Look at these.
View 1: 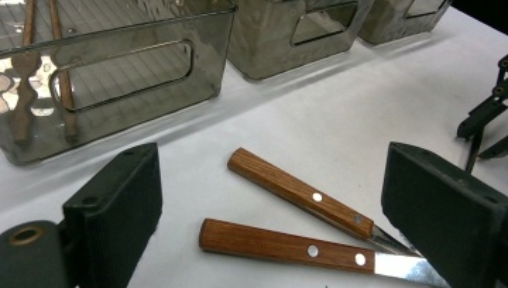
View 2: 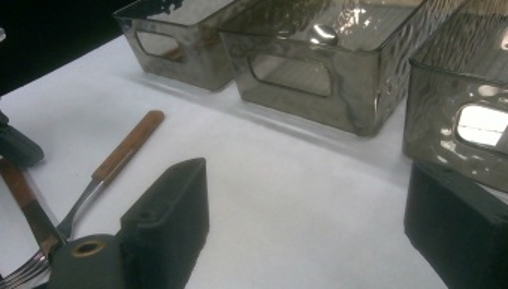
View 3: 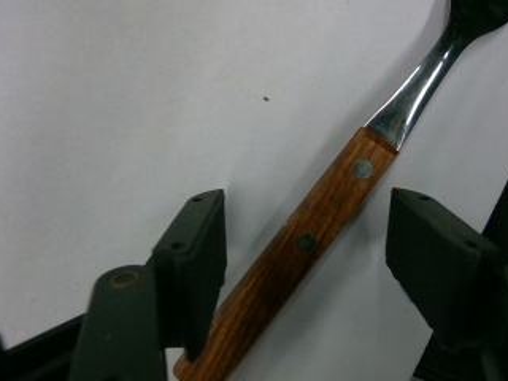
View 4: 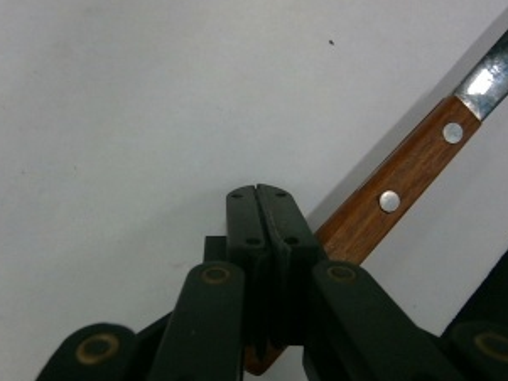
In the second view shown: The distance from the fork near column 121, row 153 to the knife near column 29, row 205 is 8.7 cm.
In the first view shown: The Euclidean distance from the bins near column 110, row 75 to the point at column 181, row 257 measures 13.6 cm.
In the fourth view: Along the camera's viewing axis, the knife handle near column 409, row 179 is 10.0 cm out.
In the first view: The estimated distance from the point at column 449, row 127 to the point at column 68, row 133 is 31.7 cm.
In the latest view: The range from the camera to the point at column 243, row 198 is 9.6 cm.
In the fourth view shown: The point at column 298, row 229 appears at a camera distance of 7.9 cm.
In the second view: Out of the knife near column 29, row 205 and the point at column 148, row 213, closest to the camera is the point at column 148, row 213.
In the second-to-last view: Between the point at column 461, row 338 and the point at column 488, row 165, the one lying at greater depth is the point at column 488, row 165.
